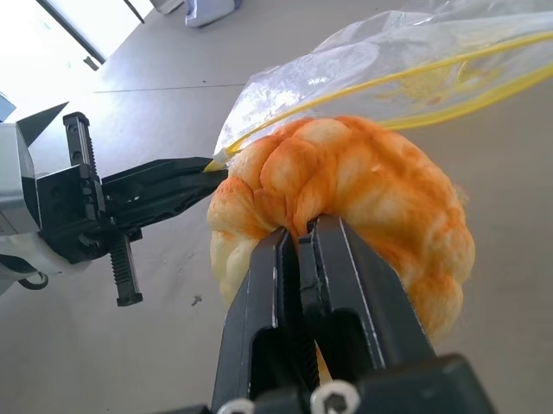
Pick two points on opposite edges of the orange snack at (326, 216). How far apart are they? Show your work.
Actual size ≈ 8.0 cm
Edges: (212, 198), (473, 241)
Size in the image = √((473 − 212)² + (241 − 198)²) = 265 px
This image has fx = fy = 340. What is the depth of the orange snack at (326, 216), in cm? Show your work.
Depth = focal length × actual size / size in the image = 340 × 8.0 / 265 = 10.3 cm
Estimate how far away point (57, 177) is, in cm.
16.5
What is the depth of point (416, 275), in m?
0.09
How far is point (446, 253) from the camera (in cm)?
9.5
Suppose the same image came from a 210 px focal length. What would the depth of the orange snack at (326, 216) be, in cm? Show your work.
Depth = focal length × actual size / size in the image = 210 × 8.0 / 265 = 6.3 cm
